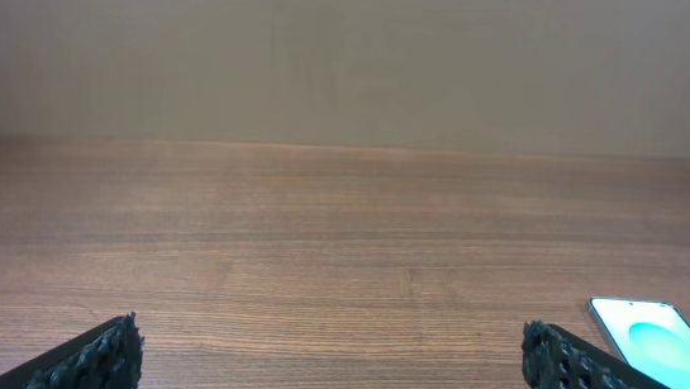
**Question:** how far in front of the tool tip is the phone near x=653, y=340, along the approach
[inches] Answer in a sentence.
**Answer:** In the pointing direction, the distance still to close between the jaws and the phone near x=653, y=340 is 6.6 in.

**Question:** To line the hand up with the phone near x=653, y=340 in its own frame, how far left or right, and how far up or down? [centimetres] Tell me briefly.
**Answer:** It's 24.6 cm right and 17.0 cm down.

